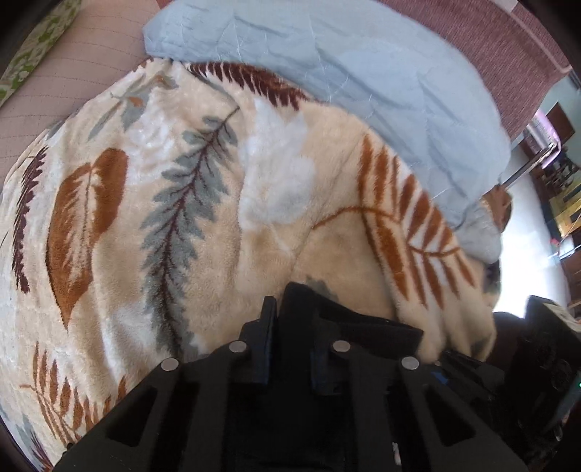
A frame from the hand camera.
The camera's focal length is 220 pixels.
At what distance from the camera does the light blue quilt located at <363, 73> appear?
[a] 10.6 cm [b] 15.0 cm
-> b
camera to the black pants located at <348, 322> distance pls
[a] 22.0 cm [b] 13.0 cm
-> b
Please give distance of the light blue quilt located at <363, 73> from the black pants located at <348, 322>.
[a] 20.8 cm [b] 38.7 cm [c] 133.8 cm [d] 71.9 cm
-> a
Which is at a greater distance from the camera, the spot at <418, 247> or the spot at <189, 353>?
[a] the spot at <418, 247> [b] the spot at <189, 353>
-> a
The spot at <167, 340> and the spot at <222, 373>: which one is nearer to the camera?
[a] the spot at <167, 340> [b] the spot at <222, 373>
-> b
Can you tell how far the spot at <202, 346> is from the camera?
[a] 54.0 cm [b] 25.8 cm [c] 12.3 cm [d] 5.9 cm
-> c
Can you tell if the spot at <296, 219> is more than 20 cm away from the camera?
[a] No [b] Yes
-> a
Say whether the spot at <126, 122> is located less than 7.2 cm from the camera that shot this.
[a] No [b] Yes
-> a
